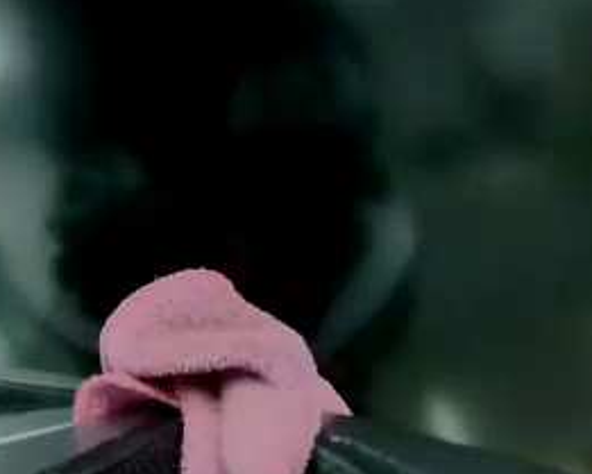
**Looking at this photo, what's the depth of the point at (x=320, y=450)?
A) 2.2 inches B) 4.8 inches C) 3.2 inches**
C) 3.2 inches

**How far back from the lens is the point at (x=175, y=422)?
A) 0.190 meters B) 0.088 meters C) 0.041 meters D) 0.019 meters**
B) 0.088 meters

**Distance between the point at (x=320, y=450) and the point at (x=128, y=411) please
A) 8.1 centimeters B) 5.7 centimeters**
B) 5.7 centimeters

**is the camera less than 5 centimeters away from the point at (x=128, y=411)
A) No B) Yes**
A) No

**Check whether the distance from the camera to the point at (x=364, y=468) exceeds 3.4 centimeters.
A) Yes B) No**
A) Yes

